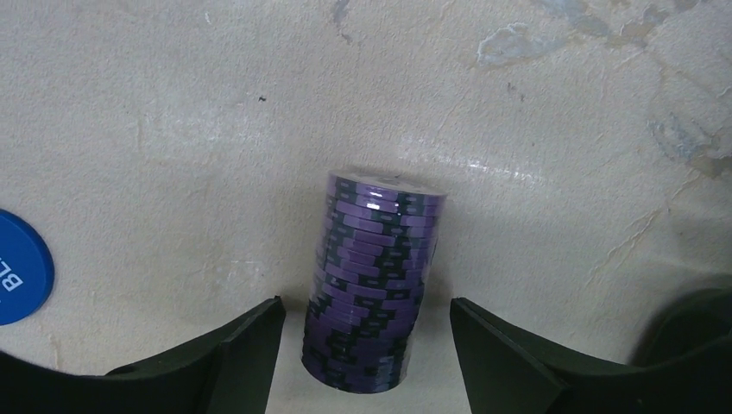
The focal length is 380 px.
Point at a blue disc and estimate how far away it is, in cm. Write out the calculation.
Location: (26, 260)
Edge pixels: (27, 223), (27, 316)
Apparent size = 316 - 223 = 93 px
Physical size ≈ 3.8 cm
Depth = focal length × physical size / apparent size = 380 × 3.8 / 93 = 15.5 cm
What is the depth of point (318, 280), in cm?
12.5
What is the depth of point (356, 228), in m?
0.115
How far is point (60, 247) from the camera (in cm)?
14.6
